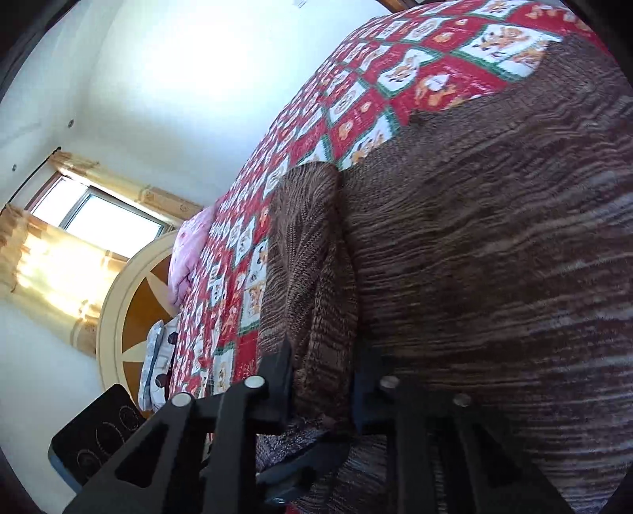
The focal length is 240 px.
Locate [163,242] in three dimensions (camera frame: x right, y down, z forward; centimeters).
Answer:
(-121.4, -23.2, 161.3)

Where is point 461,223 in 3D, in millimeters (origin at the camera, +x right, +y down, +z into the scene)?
(63, -21, 93)

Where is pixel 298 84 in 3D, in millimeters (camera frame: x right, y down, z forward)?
(-176, -1579, 1590)

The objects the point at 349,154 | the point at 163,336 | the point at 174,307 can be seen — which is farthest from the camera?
the point at 174,307

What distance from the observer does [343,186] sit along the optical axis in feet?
0.608

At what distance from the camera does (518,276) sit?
0.066 m

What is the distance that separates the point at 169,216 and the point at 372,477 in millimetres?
2174

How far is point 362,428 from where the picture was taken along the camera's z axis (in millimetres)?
62

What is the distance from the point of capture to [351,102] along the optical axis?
0.289 m

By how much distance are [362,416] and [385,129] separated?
0.222 meters

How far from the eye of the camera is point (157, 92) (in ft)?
4.695

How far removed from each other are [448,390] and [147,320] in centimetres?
173.1

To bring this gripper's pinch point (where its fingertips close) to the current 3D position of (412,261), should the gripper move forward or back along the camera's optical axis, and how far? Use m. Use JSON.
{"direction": "back", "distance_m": 0.019}

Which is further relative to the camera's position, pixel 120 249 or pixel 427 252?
pixel 120 249

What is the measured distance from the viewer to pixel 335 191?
17.4 centimetres

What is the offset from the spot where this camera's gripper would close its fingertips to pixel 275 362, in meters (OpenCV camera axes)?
(-0.019, 0.001, -0.035)

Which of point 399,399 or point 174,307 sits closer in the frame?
point 399,399

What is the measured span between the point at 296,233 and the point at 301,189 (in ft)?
0.152

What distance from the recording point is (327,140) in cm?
30.4

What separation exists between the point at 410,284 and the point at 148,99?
8.991 feet

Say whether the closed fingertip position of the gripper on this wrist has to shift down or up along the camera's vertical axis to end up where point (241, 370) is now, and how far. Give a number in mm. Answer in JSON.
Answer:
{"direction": "down", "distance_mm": 78}

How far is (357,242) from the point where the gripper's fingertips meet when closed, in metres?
0.061

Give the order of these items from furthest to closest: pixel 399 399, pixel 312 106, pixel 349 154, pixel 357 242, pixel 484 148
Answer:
1. pixel 312 106
2. pixel 349 154
3. pixel 357 242
4. pixel 484 148
5. pixel 399 399

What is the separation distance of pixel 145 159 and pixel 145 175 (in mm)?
191

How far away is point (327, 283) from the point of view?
0.125 metres

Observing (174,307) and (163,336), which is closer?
(163,336)

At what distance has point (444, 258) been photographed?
0.096 metres
